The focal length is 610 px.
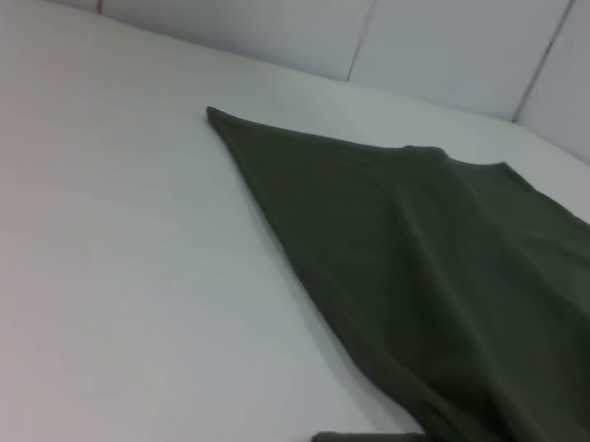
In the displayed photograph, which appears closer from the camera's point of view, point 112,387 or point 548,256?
point 112,387

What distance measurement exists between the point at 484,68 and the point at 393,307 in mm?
846

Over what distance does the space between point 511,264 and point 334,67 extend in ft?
1.90

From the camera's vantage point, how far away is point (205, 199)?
43.6 cm

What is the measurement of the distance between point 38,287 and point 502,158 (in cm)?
73.5

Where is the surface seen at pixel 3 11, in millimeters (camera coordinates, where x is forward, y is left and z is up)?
(708, 334, 241)

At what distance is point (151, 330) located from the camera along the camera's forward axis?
0.942ft

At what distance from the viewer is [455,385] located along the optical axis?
1.046 feet

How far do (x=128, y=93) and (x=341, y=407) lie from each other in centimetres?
41.7

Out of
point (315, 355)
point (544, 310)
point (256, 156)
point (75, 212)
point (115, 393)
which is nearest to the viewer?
point (115, 393)

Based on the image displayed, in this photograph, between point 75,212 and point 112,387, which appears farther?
point 75,212

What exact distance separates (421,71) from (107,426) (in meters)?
0.94

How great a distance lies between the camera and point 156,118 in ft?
1.82

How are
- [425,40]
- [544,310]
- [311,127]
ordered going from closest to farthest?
[544,310], [311,127], [425,40]

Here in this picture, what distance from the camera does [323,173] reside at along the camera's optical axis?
1.847 ft

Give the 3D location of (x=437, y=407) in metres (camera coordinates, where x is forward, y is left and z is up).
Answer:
(0.290, -0.066, -0.087)

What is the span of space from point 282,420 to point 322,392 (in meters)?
0.03

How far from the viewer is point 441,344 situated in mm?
356

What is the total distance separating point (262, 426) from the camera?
0.26 meters

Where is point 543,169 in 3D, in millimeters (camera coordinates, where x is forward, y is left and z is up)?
(915, -362, 75)

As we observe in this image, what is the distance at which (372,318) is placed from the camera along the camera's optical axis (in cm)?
36.2

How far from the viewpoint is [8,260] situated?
300 mm

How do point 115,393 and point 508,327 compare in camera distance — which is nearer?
point 115,393
